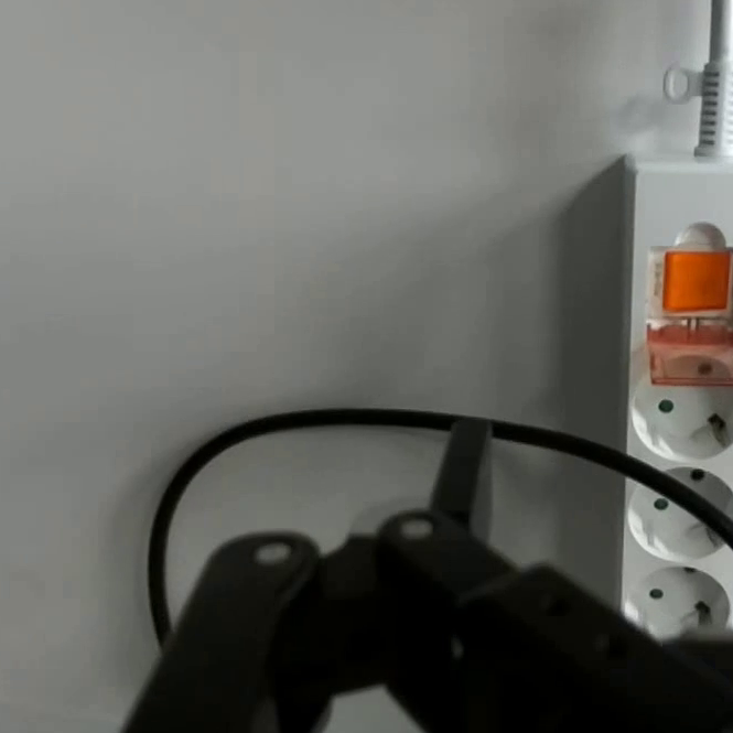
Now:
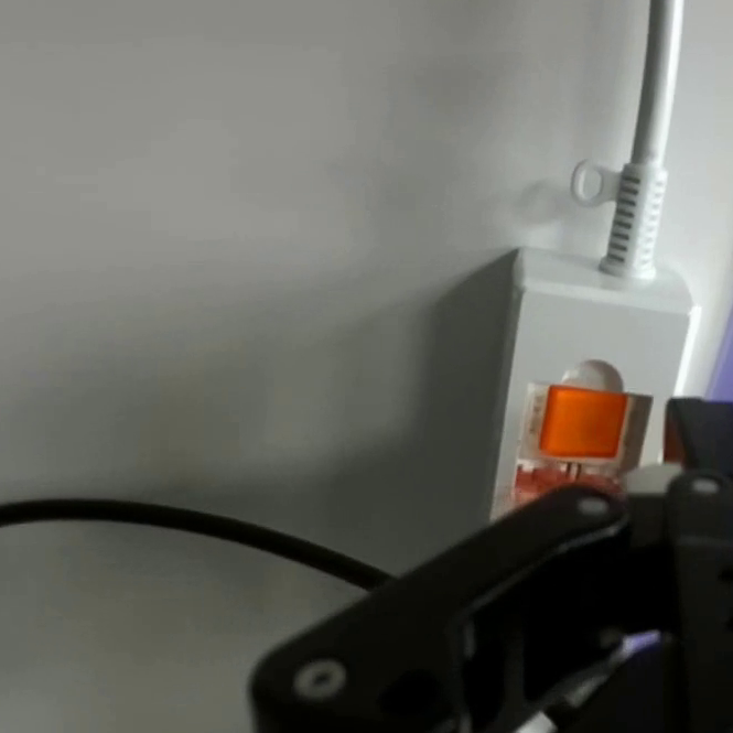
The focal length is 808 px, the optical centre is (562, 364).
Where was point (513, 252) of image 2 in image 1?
[621, 158]
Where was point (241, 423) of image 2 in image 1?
[419, 332]
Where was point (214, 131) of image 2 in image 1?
[379, 94]
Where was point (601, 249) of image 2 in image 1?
[693, 140]
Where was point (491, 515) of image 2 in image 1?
[629, 370]
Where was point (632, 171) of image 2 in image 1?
[711, 67]
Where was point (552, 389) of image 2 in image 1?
[668, 255]
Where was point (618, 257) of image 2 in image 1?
[709, 141]
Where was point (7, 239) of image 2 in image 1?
[234, 204]
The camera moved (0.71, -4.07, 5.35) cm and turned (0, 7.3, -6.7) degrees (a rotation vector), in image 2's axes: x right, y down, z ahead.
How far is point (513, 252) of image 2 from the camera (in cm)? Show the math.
Match in image 1: (621, 158)
Lens distortion: small
Without the rotation = (621, 158) rotated by (0, -7.3, 6.7) degrees = (542, 161)
Parallax in y = 161 − 252 = -91 px
Pixels from centre = 161 − 364 = -203 px
Depth = (focal length × move down − pixels from centre × move ahead) / parallax = (808 × (-4.07) − (-203) × 5.35) / (-91) = (-3288.56 − (-1086.05)) / (-91) = -2202.51 / (-91) = 24.2 cm
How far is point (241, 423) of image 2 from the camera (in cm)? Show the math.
Match in image 1: (419, 332)
Lens distortion: small
Without the rotation = (419, 332) rotated by (0, -7.3, 6.7) degrees = (315, 308)
Parallax in y = 308 − 423 = -115 px
Pixels from centre = 308 − 364 = -56 px
Depth = (focal length × move down − pixels from centre × move ahead) / parallax = (808 × (-4.07) − (-56) × 5.35) / (-115) = (-3288.56 − (-299.6)) / (-115) = -2988.96 / (-115) = 26.0 cm
